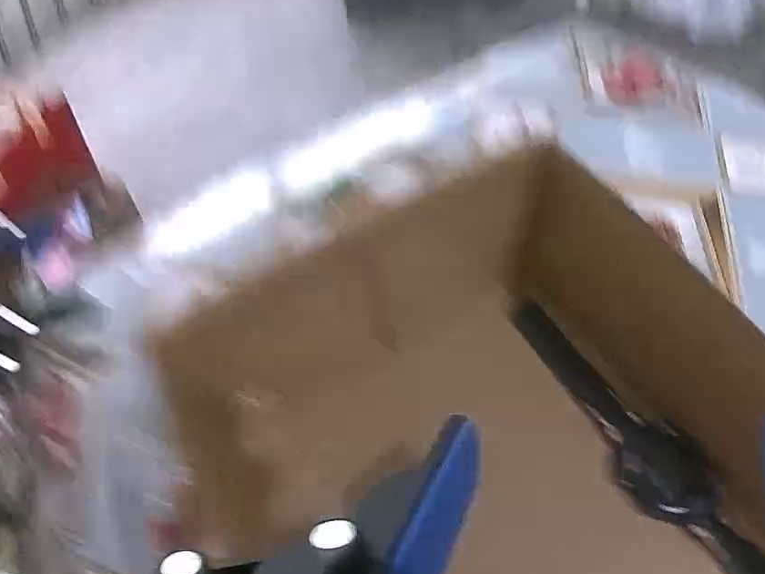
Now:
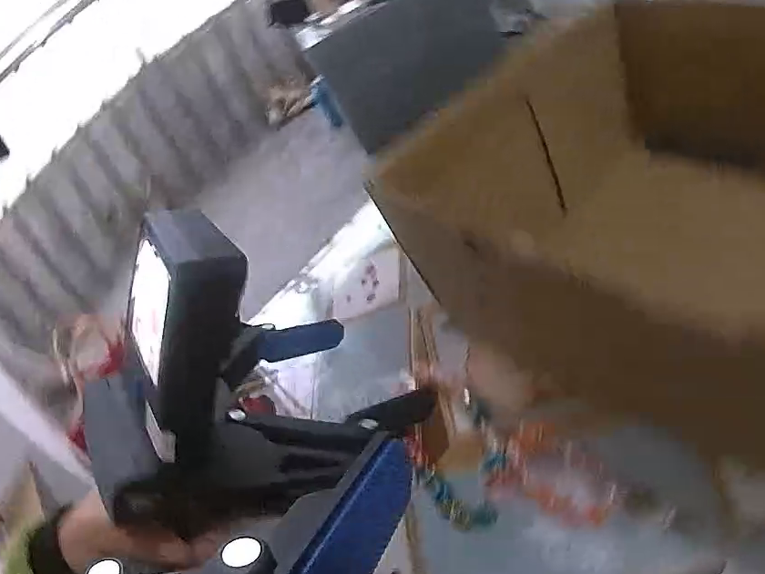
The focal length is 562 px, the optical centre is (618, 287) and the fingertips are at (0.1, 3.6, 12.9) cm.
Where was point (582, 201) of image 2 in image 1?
[411, 344]
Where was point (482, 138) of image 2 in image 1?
[297, 299]
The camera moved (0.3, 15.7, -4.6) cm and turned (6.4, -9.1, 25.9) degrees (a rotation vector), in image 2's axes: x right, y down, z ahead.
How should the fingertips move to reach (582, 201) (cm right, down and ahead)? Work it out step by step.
Match in image 1: (411, 344)
Lens distortion: small
Corrected for the turn = (411, 344) rotated by (-6.4, 9.1, -25.9) degrees = (559, 468)
Disparity in y = 468 - 201 = 267 px
Pixels from centre = 468 - 287 = 181 px
Depth = (focal length * move down - pixels from centre * move ahead) / disparity = (562 * 15.7 - 181 * (-4.6)) / 267 = (8823.4 - (-832.6)) / 267 = 9656 / 267 = 36.2 cm
Right of the camera = (x - centre x) * depth / focal length = (582 - 618) * 36.2 / 562 = -2.3 cm
Down from the camera = (y - centre y) * depth / focal length = (201 - 287) * 36.2 / 562 = -5.5 cm
From the fingertips = (right, down, depth) - fingertips = (-2.3, -5.5, 36.2) - (0.1, 3.6, 12.9) = (-2.4, -9.1, 23.3) cm
Would closing now pinch that exact spot? no
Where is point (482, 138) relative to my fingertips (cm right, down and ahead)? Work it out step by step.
Match in image 1: (297, 299)
Lens distortion: large, but it has little effect on this depth
Corrected for the turn = (297, 299) rotated by (-6.4, 9.1, -25.9) degrees = (447, 471)
Disparity in y = 471 - 138 = 333 px
Pixels from centre = 471 - 287 = 184 px
Depth = (focal length * move down - pixels from centre * move ahead) / disparity = (562 * 15.7 - 184 * (-4.6)) / 333 = (8823.4 - (-846.4)) / 333 = 9669.8 / 333 = 29.0 cm
Right of the camera ~ -7.4 cm
Down from the camera ~ -8.0 cm
From the fingertips = (right, down, depth) - fingertips = (-7.4, -8.0, 29.0) - (0.1, 3.6, 12.9) = (-7.5, -11.6, 16.1) cm
Would closing now pinch that exact spot? no
